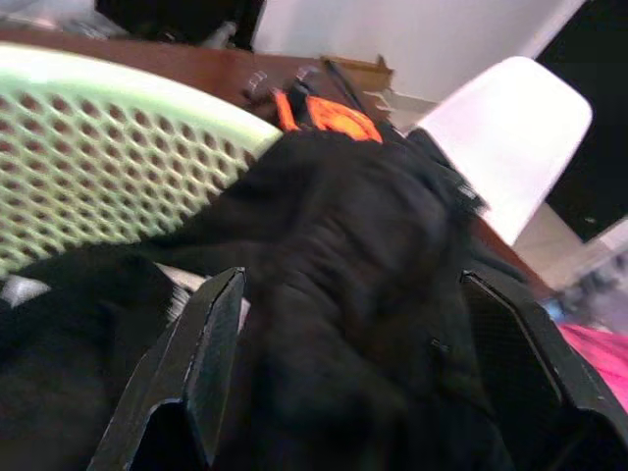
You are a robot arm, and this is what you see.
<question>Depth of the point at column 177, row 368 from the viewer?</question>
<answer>7.0 cm</answer>
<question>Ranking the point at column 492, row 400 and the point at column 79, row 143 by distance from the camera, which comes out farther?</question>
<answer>the point at column 79, row 143</answer>
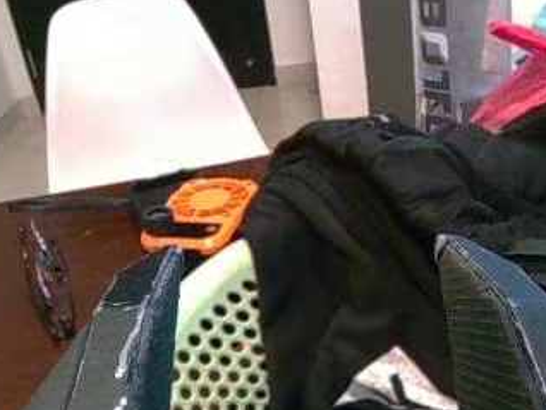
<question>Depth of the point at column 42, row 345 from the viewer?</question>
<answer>46.8 cm</answer>
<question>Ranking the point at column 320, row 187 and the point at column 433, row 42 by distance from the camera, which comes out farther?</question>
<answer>the point at column 433, row 42</answer>
